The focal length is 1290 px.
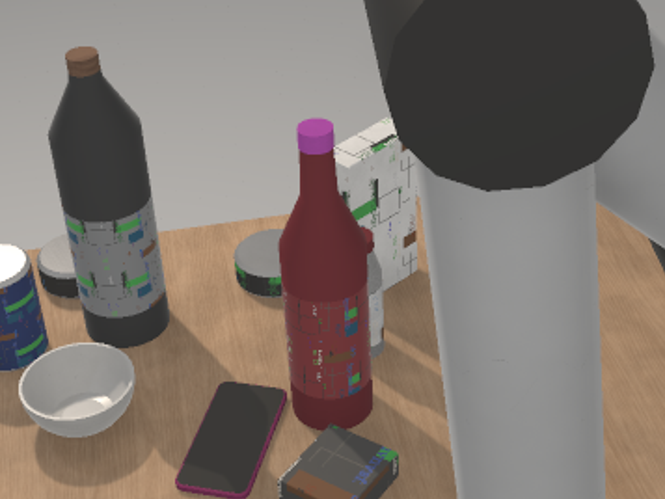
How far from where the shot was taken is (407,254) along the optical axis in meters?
1.357

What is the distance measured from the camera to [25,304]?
1243mm

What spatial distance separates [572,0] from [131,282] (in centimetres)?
83.9

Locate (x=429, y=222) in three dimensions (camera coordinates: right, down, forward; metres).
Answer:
(0.044, -0.012, 0.585)

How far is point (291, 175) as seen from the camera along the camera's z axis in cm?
276.5

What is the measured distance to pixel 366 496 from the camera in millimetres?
1094

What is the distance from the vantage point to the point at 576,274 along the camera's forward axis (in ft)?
1.906

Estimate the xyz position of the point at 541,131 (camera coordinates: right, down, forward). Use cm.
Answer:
(8.1, -4.6, 50.8)

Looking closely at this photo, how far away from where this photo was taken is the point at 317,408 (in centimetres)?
117.6

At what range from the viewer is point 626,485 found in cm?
112.3

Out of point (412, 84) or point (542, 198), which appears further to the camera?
point (542, 198)

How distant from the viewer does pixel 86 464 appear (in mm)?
1167

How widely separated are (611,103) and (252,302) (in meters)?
0.876

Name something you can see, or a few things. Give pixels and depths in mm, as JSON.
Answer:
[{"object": "bottle", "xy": [108, 207], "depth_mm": 1201}, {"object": "bowl", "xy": [77, 388], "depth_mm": 1240}, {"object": "can", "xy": [2, 308], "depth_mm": 1228}]

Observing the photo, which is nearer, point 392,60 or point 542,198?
point 392,60

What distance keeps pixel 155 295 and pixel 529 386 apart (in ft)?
2.395

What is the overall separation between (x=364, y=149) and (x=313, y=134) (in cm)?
22.5
